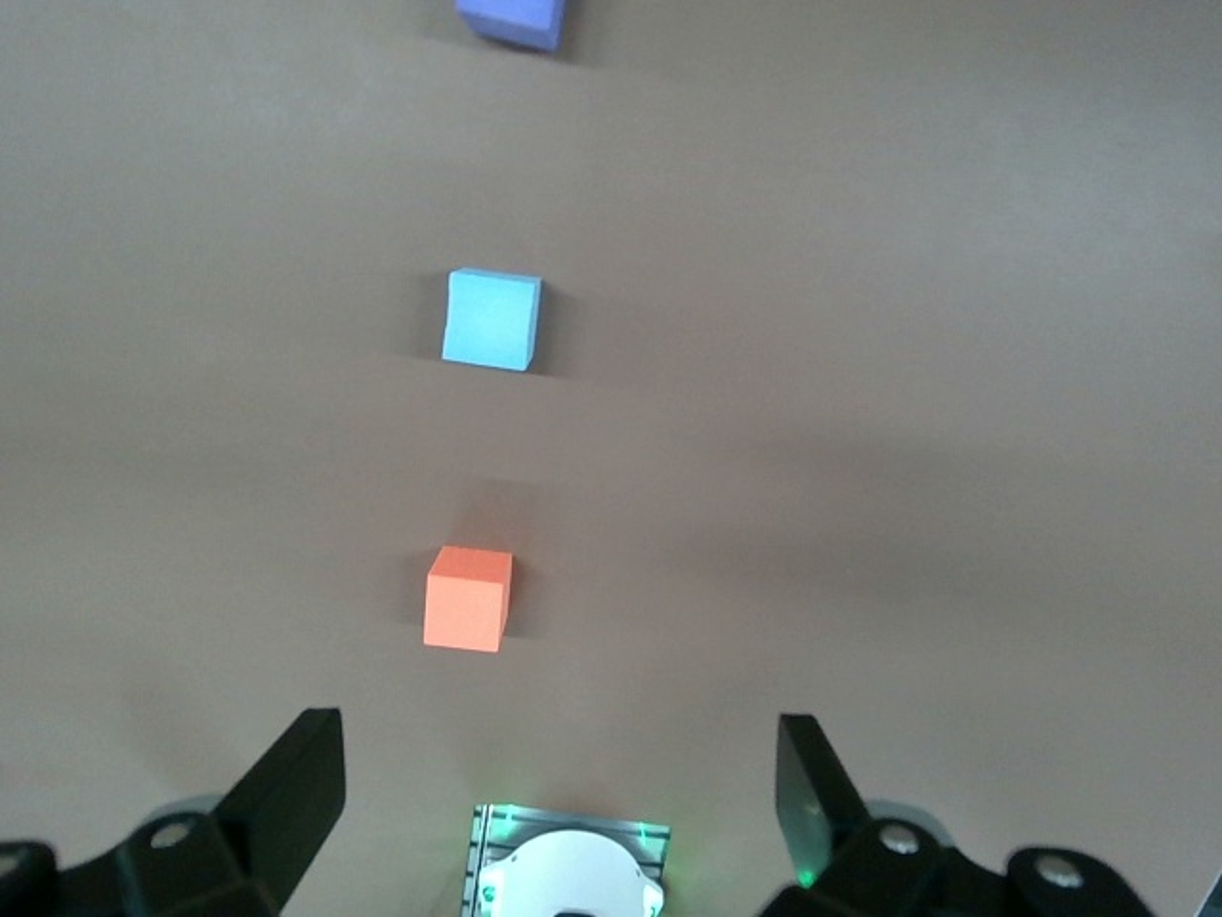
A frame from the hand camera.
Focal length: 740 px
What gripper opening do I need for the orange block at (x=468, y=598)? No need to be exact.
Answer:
65 millimetres
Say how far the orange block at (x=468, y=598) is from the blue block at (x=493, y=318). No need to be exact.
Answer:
225 millimetres
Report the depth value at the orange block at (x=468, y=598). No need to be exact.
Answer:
592 millimetres
